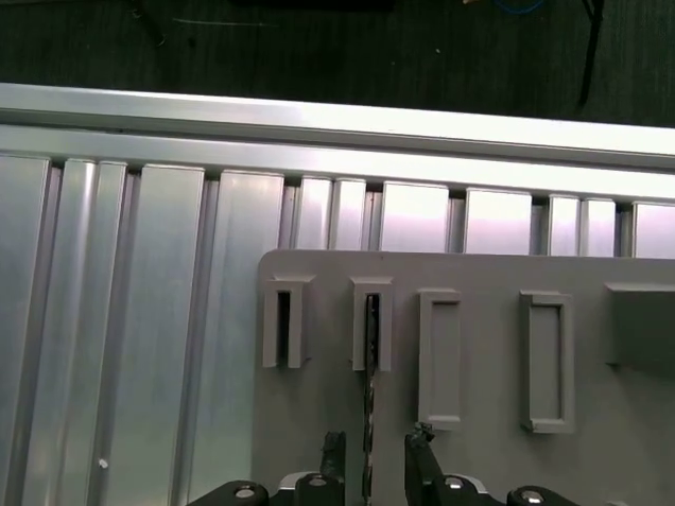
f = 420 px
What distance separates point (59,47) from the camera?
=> 105.2 centimetres.
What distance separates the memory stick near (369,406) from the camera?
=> 17.6 centimetres.
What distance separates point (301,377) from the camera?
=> 19.0 centimetres.
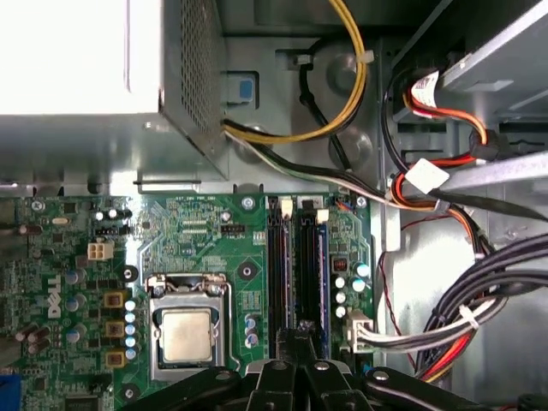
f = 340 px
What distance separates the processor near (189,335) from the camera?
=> 20.8 centimetres.
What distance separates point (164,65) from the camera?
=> 7.7 centimetres.
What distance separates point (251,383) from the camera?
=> 10.3 centimetres.
